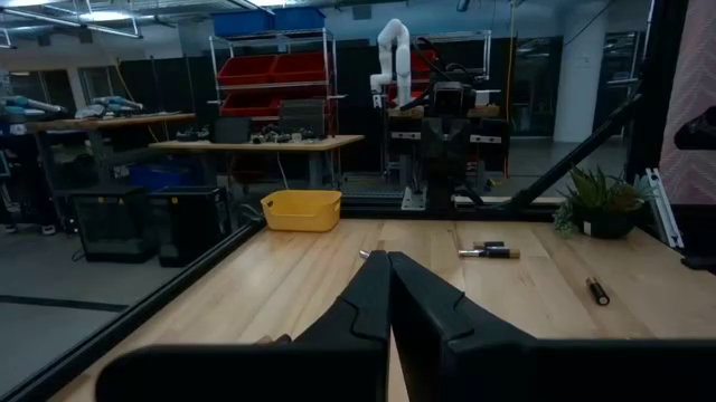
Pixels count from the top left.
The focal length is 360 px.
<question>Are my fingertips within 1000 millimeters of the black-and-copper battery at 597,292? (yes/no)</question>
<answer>yes</answer>
